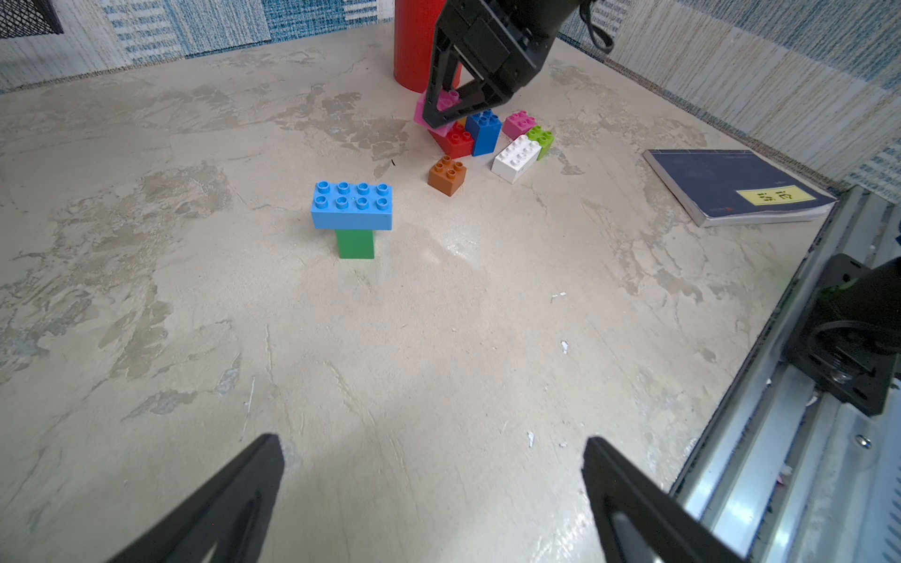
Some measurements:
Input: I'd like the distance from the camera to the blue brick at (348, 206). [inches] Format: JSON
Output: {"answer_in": 10}
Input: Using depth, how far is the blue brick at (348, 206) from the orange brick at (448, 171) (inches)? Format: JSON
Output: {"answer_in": 5}
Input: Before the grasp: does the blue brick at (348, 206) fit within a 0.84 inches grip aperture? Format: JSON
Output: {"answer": false}
